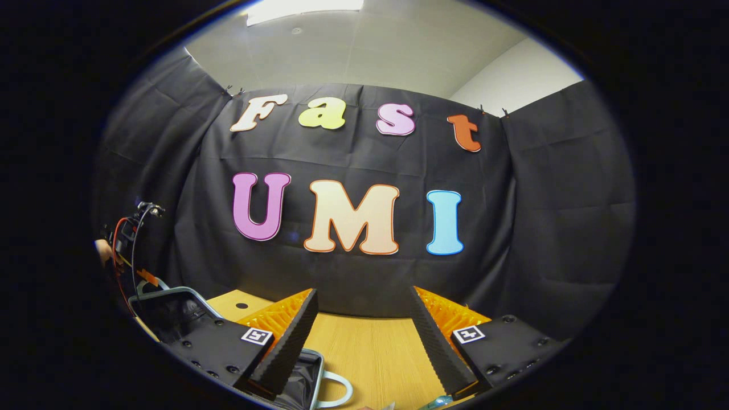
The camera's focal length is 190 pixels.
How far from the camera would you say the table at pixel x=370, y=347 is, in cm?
About 45.0 centimeters
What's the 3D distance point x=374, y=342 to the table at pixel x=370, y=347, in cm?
About 3.2 centimeters
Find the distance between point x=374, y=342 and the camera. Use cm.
About 47.8 centimeters
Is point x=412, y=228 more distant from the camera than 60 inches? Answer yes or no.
No
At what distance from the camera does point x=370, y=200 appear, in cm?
About 71.9 centimeters
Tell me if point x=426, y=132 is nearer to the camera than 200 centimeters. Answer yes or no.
Yes
